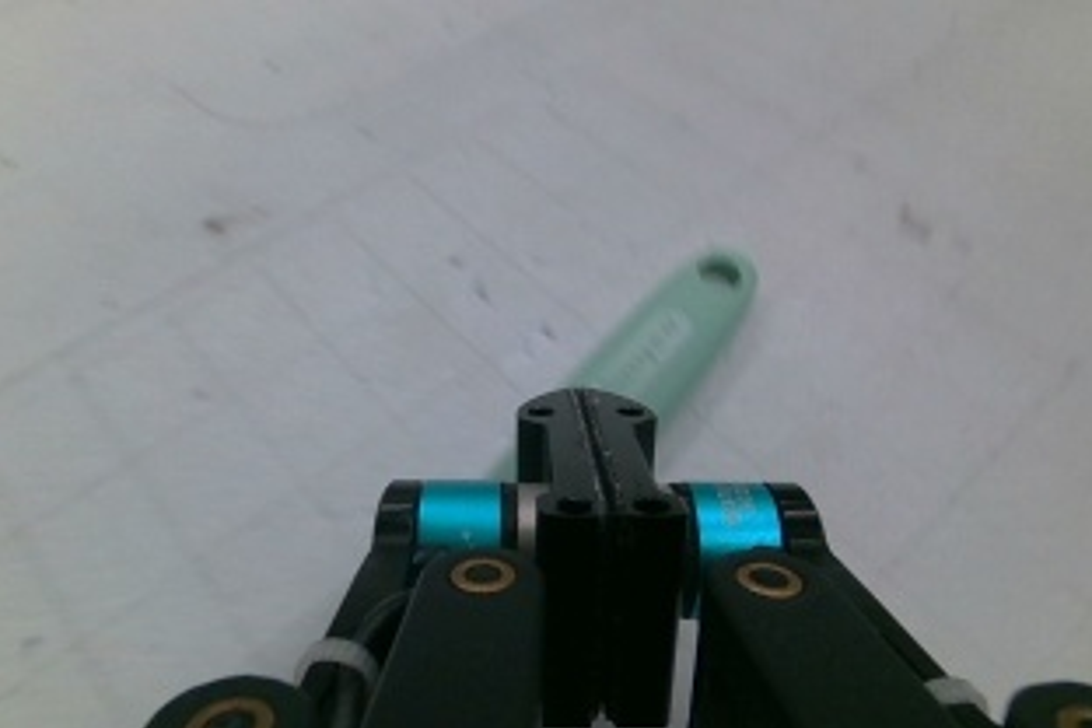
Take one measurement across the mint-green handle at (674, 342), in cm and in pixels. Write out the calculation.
Physical span ≈ 1.8 cm
Edges: (638, 306), (705, 373)
Span in pixels = √((705 - 638)² + (373 - 306)²) = 95 px
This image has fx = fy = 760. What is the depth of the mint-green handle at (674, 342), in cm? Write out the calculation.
Depth = focal length × physical span / span in pixels = 760 × 1.8 / 95 = 14.4 cm
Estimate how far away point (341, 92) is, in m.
0.185
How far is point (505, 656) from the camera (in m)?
0.058
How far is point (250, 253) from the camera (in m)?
0.154
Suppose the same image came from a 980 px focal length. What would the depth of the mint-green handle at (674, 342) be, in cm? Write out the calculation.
Depth = focal length × physical span / span in pixels = 980 × 1.8 / 95 = 18.6 cm
